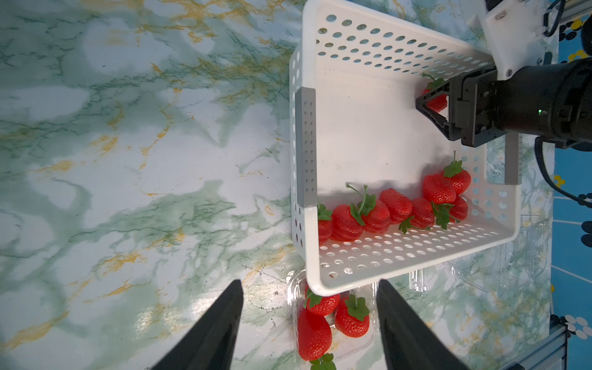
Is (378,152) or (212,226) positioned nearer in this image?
(212,226)

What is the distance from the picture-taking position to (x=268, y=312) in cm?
22.7

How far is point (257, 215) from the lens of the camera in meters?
0.219

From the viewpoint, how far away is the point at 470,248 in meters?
0.229

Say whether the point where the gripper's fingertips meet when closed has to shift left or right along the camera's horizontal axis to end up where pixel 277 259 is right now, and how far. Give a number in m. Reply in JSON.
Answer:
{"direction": "left", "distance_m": 0.030}

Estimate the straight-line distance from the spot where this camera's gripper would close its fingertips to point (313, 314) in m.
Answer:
0.168

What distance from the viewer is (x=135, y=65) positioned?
0.174 m

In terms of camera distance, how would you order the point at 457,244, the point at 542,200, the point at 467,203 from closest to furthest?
the point at 457,244
the point at 467,203
the point at 542,200

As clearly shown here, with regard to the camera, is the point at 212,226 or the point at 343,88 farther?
the point at 343,88

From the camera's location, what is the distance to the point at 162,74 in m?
0.182

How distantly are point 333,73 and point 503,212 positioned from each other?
0.276 meters

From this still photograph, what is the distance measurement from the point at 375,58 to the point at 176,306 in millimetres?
310

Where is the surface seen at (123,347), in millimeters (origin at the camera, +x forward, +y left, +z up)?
(177, 156, -138)

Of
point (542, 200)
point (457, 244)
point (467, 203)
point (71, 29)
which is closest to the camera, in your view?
point (71, 29)

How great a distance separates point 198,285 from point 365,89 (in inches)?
10.97

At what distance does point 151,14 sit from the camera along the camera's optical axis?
177mm

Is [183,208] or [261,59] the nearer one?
[183,208]

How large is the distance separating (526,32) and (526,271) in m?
0.497

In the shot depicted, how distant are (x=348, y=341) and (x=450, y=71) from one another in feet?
1.178

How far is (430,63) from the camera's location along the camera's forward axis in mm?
252

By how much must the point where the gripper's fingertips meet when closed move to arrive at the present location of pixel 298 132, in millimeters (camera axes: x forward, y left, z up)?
(57, 5, 80)

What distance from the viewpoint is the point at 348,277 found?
17.9cm

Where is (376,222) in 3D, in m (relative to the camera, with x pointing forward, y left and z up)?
(0.235, -0.081, -0.050)

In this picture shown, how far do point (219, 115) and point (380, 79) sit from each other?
0.678 ft

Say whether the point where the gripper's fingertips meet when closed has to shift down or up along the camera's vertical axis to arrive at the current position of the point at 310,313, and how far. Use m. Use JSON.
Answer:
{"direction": "down", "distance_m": 0.096}

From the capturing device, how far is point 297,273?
0.239 m

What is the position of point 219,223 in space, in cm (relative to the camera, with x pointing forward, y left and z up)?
(20.4, 8.4, -4.5)
